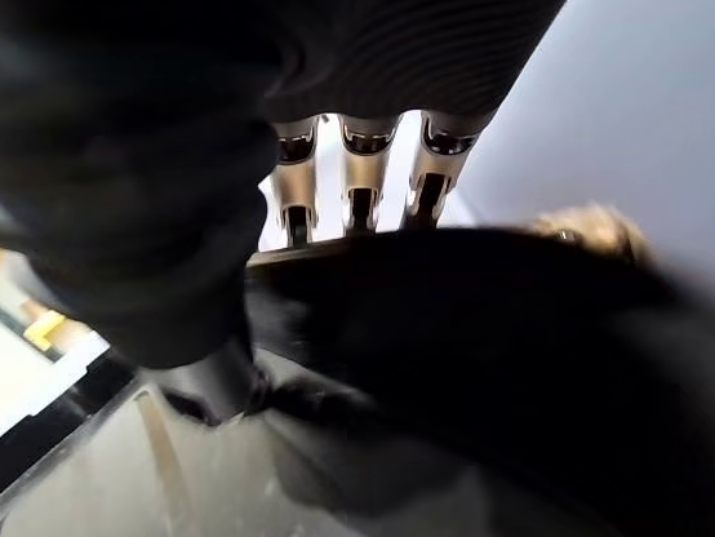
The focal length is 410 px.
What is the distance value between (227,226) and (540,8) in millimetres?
59

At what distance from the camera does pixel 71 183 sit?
0.05 metres

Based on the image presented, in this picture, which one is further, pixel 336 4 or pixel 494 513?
pixel 494 513

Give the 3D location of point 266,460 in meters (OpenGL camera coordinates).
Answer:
(-0.029, -0.060, -0.122)

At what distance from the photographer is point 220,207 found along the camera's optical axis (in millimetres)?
61

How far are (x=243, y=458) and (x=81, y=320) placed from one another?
86 mm

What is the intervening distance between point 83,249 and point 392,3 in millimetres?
56

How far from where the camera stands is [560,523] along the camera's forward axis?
93 millimetres

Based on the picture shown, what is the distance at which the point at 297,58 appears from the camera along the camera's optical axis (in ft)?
0.20

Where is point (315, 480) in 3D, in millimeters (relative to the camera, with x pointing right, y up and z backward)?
(-12, -59, -109)

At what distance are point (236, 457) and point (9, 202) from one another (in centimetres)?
11.0

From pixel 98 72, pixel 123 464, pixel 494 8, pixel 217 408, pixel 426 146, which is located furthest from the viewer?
pixel 123 464

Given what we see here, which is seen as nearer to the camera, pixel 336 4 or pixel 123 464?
pixel 336 4

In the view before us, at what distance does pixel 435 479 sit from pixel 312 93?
0.09 meters

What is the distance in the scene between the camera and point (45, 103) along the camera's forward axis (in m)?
0.04

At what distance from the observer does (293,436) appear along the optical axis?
0.12 meters

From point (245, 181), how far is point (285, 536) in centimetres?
10.0

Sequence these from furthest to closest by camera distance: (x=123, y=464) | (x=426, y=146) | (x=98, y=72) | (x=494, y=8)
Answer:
(x=123, y=464) > (x=426, y=146) > (x=494, y=8) > (x=98, y=72)

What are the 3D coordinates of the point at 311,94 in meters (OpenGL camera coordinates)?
(-0.009, 0.032, -0.078)

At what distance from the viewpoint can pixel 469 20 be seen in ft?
0.22

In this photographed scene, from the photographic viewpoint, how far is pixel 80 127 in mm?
44

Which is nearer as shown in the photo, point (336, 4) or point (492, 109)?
point (336, 4)

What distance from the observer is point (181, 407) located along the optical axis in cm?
8.9
